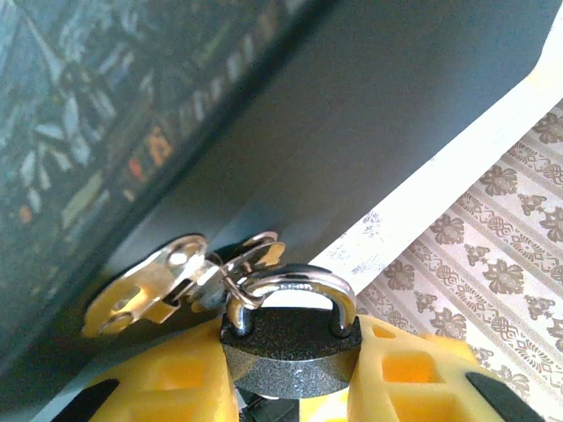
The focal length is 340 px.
which of the surface at (533, 271) and the surface at (234, 407) does the camera see from farther away
The farther one is the surface at (533, 271).
which of the surface at (362, 220) and the surface at (541, 155) does the camera see from farther away
The farther one is the surface at (541, 155).
How far does the surface at (478, 333) lie from the point of view of this shot? Answer in cm.
That's 65.3 cm.
Say the depth of the surface at (366, 268). Answer in cm.
Maybe 62.8 cm.
Along the viewing direction, how far away is the surface at (484, 214)? Answer in cm.
I'd estimate 69.7 cm.
